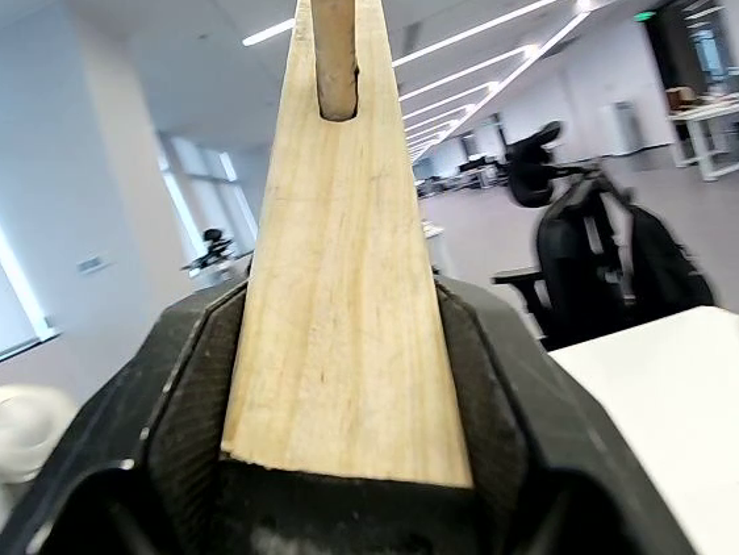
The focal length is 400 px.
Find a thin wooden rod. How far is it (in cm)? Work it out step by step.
Pixel: (330, 17)
Opposite edges: (313, 23), (354, 23)
Apparent size = 354 - 313 = 41 px
True size: about 1.0 cm
Distance = focal length * true size / apparent size = 400 * 1.0 / 41 = 9.8 cm
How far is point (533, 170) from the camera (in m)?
0.912
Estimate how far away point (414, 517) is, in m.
0.060
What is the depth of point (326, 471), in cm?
6.4
